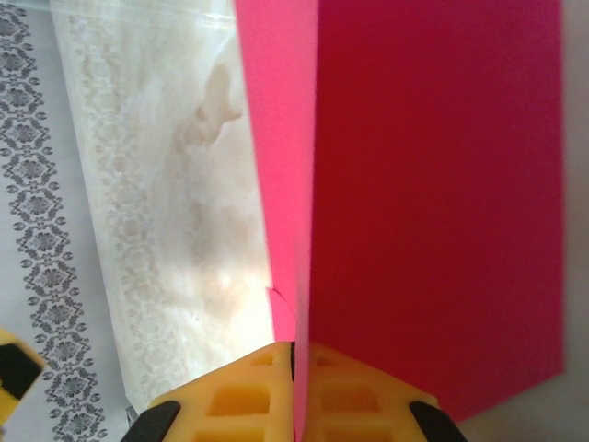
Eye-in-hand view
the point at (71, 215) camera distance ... 60.2 cm.
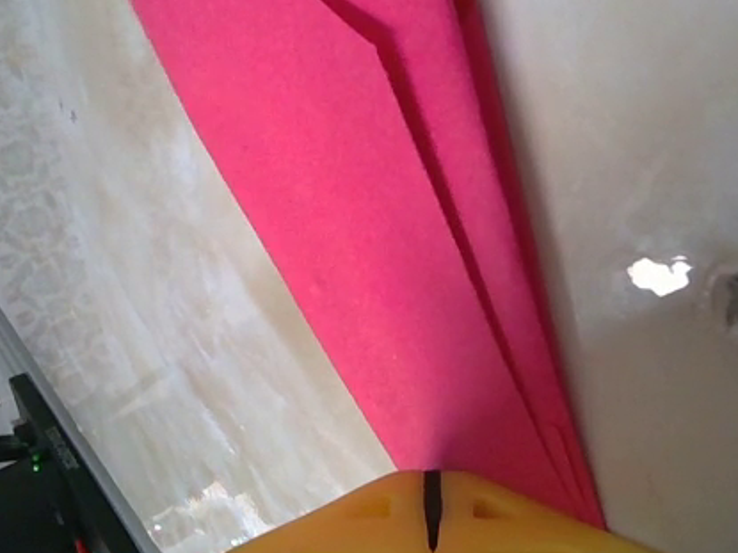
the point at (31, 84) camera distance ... 21.6 cm.
